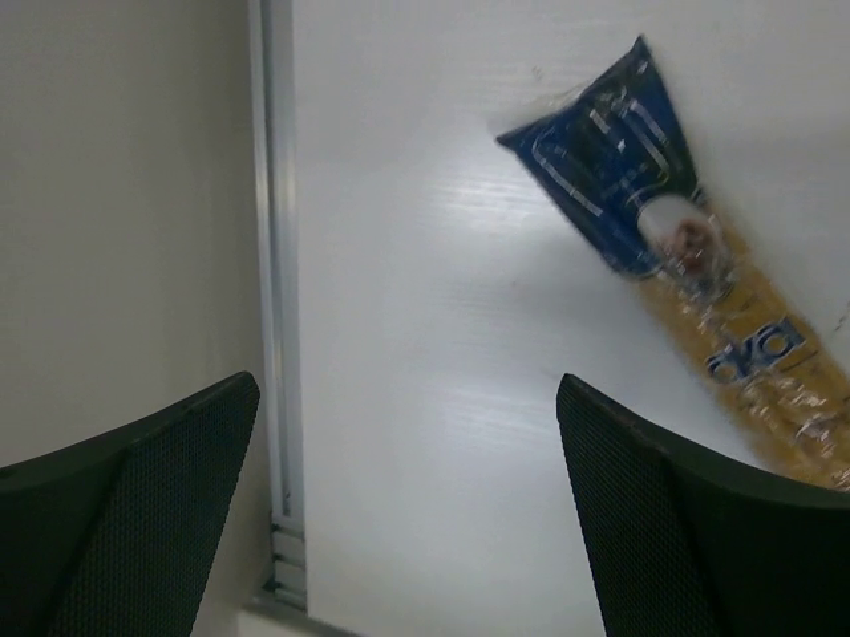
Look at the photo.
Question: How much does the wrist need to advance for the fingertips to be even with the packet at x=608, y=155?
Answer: 129 mm

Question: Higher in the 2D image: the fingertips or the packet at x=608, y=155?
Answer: the packet at x=608, y=155

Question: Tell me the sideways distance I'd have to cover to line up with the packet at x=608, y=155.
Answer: right 89 mm

